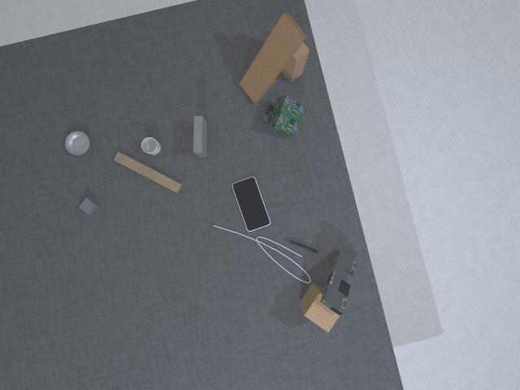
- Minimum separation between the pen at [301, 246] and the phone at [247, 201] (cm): 5.8cm
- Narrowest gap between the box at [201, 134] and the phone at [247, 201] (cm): 11.0cm
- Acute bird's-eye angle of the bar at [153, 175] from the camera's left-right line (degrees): 27 deg
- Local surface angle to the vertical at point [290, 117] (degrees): 55 deg
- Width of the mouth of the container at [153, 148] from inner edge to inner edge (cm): 4.1cm
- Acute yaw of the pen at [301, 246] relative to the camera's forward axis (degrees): 69 deg
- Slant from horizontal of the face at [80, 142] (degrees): 0 deg
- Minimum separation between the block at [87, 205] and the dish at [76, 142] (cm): 12.4cm
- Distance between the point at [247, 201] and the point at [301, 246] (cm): 19.9cm
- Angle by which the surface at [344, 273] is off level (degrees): 41 deg
